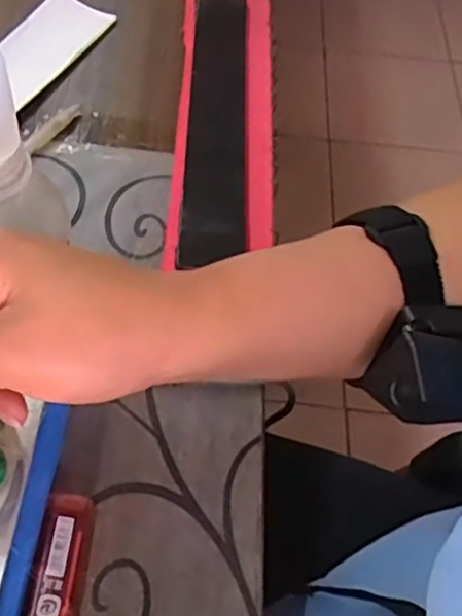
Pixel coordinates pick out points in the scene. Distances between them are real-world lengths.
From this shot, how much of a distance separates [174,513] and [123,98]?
1.020ft

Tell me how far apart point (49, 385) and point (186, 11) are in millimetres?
419

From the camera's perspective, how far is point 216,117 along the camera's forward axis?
1.546 feet

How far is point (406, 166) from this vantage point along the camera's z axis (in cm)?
132.6

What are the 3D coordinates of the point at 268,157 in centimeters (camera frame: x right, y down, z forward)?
(2.5, -10.4, 46.0)

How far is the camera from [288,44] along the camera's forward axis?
1.471 meters

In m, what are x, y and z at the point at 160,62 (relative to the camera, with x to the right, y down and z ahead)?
(-0.058, -0.202, 0.538)

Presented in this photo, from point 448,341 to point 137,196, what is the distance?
23.8 centimetres

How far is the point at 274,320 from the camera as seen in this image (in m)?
0.282

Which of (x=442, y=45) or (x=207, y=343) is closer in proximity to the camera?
(x=207, y=343)

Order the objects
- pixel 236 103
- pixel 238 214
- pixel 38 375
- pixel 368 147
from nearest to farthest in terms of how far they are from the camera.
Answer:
pixel 38 375, pixel 238 214, pixel 236 103, pixel 368 147

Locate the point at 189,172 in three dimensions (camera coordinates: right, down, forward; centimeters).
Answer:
(-2.7, -9.0, 43.8)

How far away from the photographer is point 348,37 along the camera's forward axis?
1484mm

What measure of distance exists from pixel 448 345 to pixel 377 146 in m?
1.106

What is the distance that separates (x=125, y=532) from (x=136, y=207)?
207 mm

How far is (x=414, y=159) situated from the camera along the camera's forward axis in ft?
4.394

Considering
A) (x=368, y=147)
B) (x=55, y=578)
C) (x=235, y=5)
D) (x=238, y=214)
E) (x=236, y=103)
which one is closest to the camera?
(x=55, y=578)

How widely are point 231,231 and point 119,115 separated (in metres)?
0.150

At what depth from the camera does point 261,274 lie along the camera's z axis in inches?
11.32

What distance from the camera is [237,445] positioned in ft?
1.224

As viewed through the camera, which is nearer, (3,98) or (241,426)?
(3,98)

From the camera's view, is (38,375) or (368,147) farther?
(368,147)

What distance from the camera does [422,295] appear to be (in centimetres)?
31.0
